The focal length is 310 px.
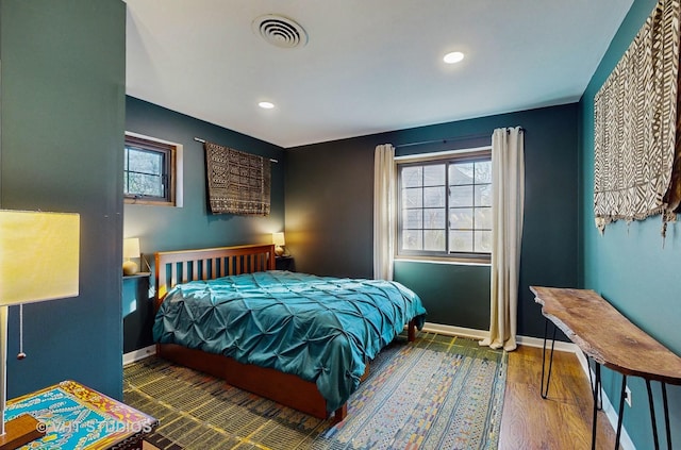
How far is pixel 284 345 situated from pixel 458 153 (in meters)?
2.93

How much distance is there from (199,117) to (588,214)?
4055 millimetres

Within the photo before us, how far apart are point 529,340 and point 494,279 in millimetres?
740

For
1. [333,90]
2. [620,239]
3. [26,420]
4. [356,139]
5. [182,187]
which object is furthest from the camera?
[356,139]

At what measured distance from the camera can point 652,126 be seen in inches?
52.7

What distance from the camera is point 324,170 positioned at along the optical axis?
4551 millimetres

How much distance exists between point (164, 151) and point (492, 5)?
3.22 metres

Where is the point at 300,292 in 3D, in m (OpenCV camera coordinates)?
(-0.38, 0.63, 2.92)

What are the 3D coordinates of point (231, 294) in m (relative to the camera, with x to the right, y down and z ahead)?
(-0.98, 0.62, 2.79)

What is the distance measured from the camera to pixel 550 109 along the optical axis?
3188 millimetres

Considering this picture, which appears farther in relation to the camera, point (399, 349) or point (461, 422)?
point (399, 349)

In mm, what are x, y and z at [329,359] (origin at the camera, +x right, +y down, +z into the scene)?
(-71, 854, 1970)

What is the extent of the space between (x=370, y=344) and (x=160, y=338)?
2.02 metres

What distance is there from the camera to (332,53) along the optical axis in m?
2.21

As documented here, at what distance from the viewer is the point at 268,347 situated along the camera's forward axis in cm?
223

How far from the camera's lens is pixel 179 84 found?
2691mm

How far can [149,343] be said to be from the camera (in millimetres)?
3080

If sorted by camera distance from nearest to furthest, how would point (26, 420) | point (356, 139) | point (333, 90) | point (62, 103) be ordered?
point (26, 420)
point (62, 103)
point (333, 90)
point (356, 139)

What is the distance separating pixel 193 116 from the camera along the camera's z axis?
11.4ft

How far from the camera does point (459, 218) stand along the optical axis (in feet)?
12.4

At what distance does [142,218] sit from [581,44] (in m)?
3.88

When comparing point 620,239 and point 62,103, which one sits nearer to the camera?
point 62,103

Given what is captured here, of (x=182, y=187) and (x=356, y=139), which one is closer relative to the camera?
(x=182, y=187)
